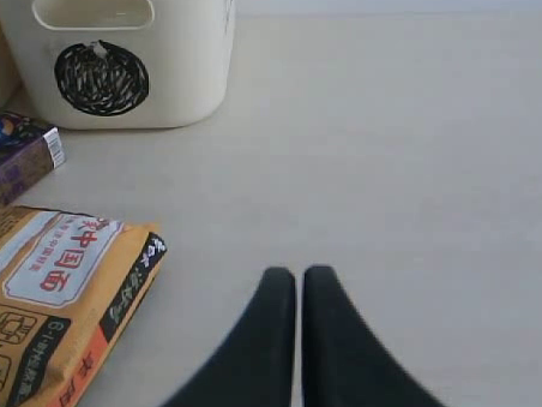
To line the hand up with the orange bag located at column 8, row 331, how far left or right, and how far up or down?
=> 13.1 cm to the left; 9.7 cm down
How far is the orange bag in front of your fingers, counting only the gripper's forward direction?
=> 12.1 cm
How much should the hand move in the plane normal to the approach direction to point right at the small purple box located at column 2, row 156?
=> 20.0 cm to the left; 7.2 cm down
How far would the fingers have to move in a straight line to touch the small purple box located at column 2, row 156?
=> 34.6 cm
